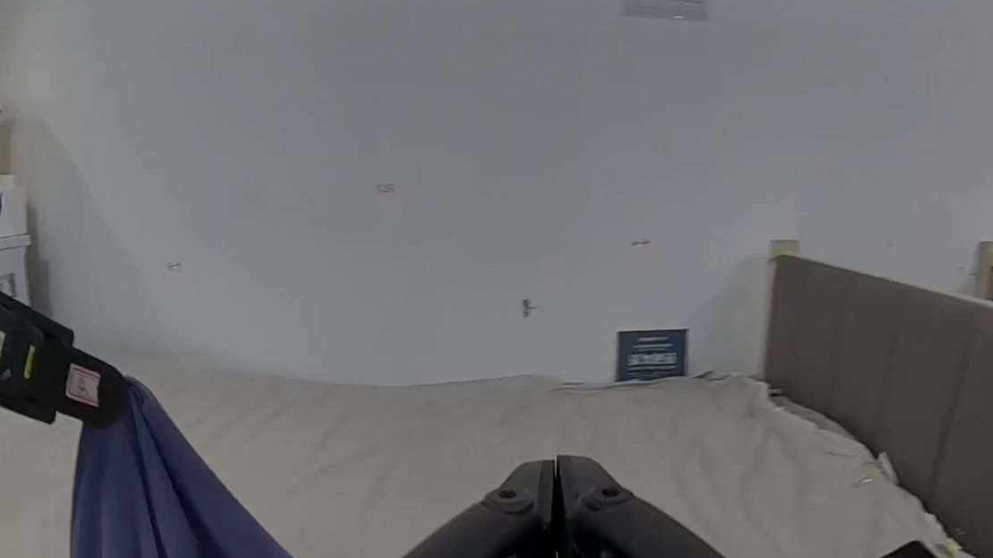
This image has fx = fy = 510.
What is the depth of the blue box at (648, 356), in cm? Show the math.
Physical size ≈ 17.4 cm
Endpoints: (617, 356), (686, 356)
Apparent size = 686 − 617 = 69 px
Distance = focal length × physical size / apparent size = 510 × 17.4 / 69 = 128.6 cm
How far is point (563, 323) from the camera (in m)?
1.215
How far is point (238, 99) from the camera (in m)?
1.111
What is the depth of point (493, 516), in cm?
8.1
